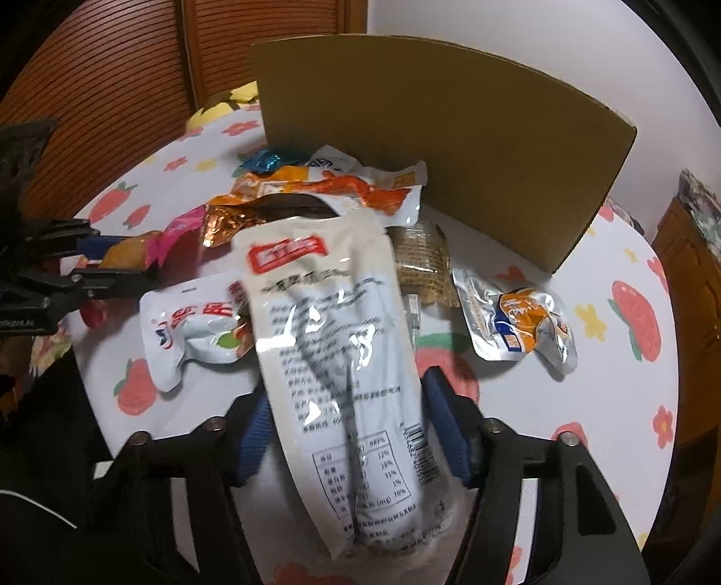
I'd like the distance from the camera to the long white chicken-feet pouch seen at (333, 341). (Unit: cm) Looks like 9.5 cm.
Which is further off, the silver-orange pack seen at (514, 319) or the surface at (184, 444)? The silver-orange pack seen at (514, 319) is further.
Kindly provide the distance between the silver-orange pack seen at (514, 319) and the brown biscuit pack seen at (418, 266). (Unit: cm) roughly 5.7 cm
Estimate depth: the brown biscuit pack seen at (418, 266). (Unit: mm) The camera is 134 mm from the brown biscuit pack seen at (418, 266).
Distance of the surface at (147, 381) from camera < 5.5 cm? no
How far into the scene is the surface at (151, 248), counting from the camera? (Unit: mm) It's 123 mm away.
